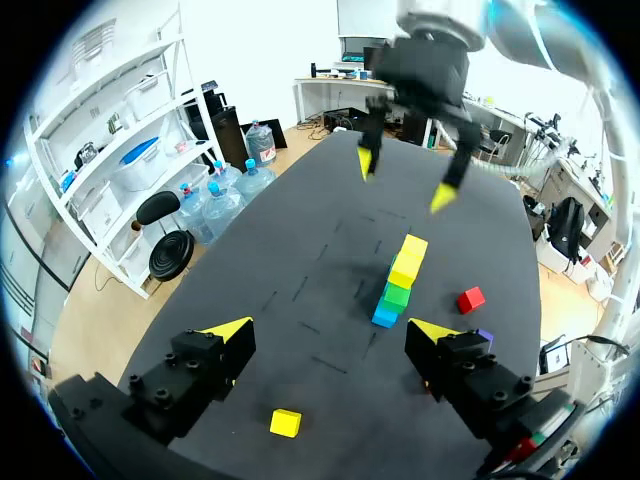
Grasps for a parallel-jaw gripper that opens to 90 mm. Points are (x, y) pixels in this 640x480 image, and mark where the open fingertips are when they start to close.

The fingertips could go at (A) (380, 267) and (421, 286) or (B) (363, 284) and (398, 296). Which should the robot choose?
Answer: A

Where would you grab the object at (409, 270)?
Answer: [[381, 272], [418, 286]]

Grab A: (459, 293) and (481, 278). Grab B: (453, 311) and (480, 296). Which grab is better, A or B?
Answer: B

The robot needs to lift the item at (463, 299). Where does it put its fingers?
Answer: [[453, 287], [472, 324]]

